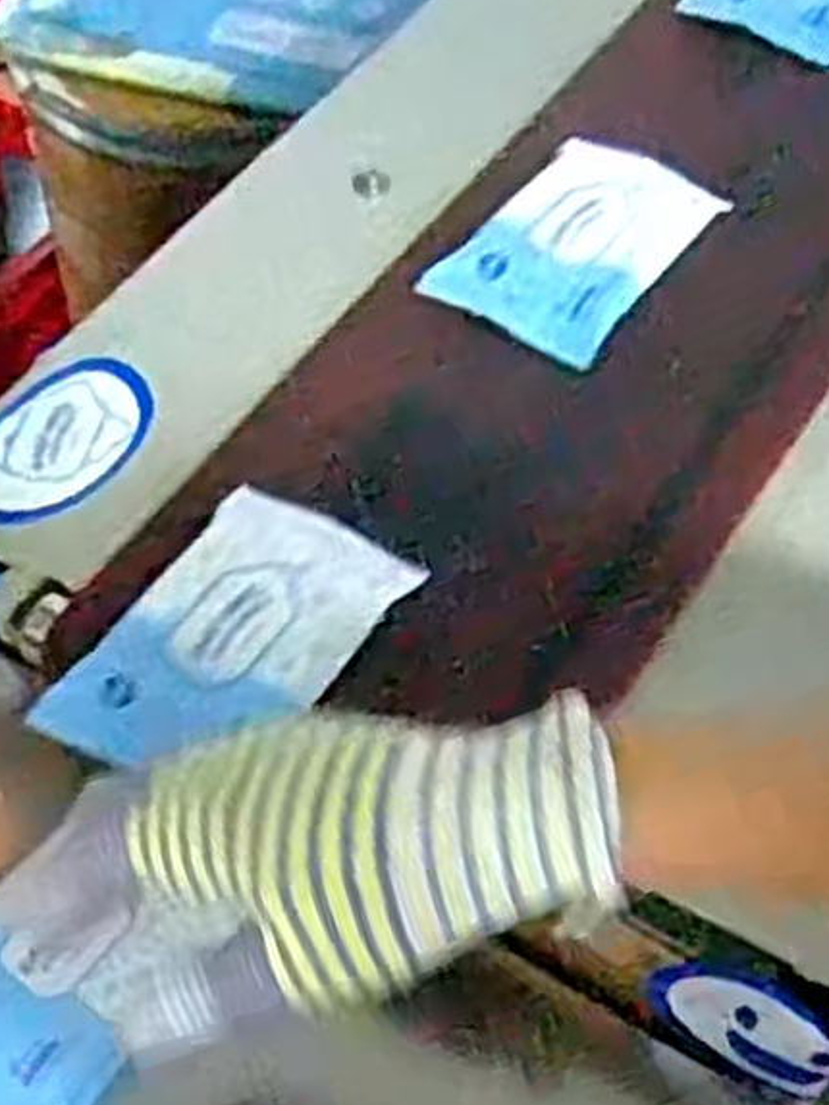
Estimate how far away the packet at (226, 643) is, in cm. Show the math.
Edge pixels: (343, 523), (112, 768)
Actual span ~ 12.5 cm
Span in the image = sqrt((343 - 112)**2 + (768 - 523)**2) = 337 px
Focal length ~ 1480 px
Distance = focal length * actual span / span in the image = 1480 * 12.5 / 337 = 54.9 cm
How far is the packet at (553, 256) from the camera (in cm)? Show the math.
Edge pixels: (413, 289), (730, 204)
Actual span ~ 15.2 cm
Span in the image = sqrt((730 - 413)**2 + (289 - 204)**2) = 328 px
Distance = focal length * actual span / span in the image = 1480 * 15.2 / 328 = 68.6 cm
